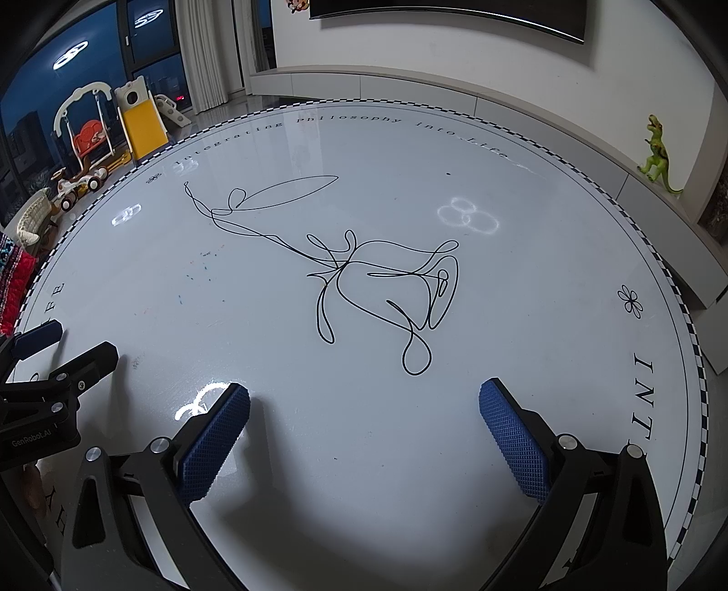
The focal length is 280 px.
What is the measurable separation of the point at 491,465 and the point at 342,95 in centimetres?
171.1

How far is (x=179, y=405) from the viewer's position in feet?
0.35

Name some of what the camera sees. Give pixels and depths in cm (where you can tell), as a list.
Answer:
- toy dinosaur (659,154)
- line-drawn rose (387,291): 14.6 cm

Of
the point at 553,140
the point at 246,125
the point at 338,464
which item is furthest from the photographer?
the point at 553,140

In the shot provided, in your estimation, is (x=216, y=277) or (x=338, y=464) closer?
(x=338, y=464)

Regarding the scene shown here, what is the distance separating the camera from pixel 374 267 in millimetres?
156

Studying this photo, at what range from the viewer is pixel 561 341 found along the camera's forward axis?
0.12m

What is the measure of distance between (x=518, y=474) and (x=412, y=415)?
5.2 centimetres

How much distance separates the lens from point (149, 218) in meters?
0.20

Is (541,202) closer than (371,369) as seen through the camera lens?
No

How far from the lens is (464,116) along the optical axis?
0.35m

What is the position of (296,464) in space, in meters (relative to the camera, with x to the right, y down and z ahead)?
(-0.027, 0.062, 0.096)

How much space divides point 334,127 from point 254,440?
1.147 feet

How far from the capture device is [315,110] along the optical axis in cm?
36.3

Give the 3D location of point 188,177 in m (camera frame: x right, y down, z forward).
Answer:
(-0.200, -0.147, 0.246)

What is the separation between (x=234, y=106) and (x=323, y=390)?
3.32m

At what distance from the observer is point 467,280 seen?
15.0 cm

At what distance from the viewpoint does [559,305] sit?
13.9cm
